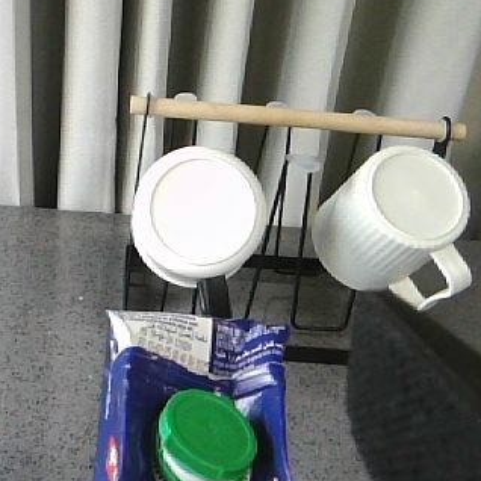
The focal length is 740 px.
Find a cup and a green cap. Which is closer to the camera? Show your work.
Cup: at (398, 215), depth ~ 48.5 cm
Green cap: at (206, 439), depth ~ 22.1 cm
Depths: 22.1 < 48.5
Answer: green cap
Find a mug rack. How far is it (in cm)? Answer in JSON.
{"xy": [209, 298], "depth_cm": 48.4}
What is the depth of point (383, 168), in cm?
49.6
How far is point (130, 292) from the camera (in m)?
0.615
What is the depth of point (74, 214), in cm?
72.9
